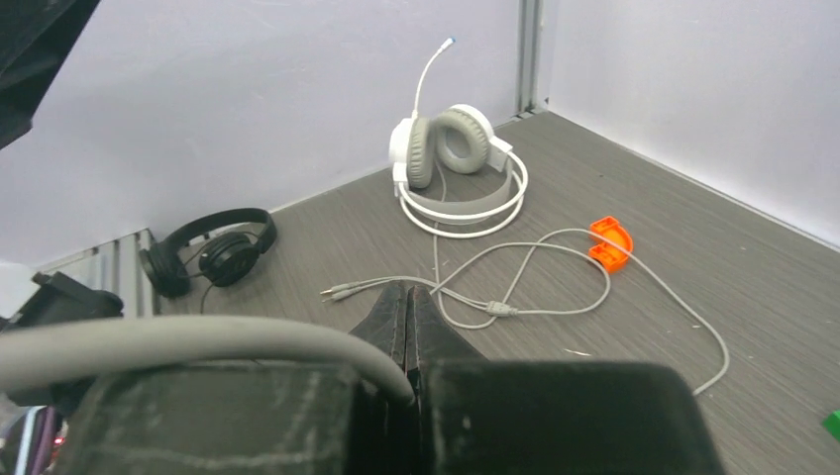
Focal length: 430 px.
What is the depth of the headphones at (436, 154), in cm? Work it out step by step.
Actual size ≈ 16.6 cm
Edge pixels: (392, 179), (491, 124)
Size in pixels = √((491 − 392)² + (179 − 124)²) = 113 px
Depth = focal length × actual size ÷ size in pixels = 430 × 16.6 ÷ 113 = 63.2 cm
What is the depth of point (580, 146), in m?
0.70
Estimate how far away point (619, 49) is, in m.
0.65
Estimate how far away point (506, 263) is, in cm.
52.1
